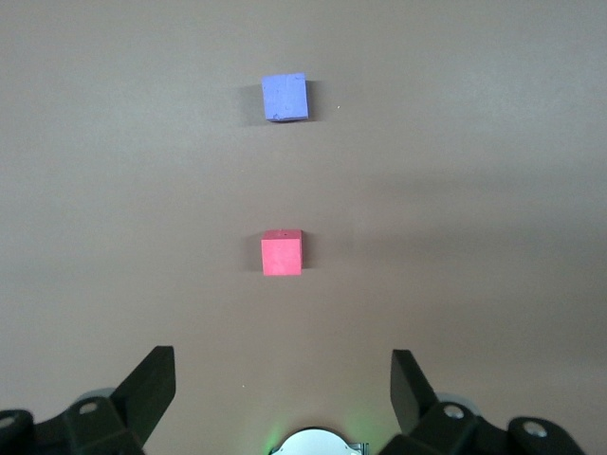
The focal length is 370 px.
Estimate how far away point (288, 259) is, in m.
0.578
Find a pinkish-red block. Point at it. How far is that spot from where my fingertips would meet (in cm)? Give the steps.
Where the fingertips would meet: at (283, 370), depth ≈ 16.4 cm
Pinkish-red block: at (281, 244), depth ≈ 57.2 cm
Forward = object depth - fingertip depth = 57.2 - 16.4 = 40.8 cm
Right of the fingertips ≈ -2.9 cm
Down from the fingertips ≈ -4.3 cm
Distance = sqrt(forward^2 + right^2 + down^2) = sqrt(40.8^2 + (-2.9)^2 + (-4.3)^2) = 41.1 cm
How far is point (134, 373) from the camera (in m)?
0.126
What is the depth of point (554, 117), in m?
0.574
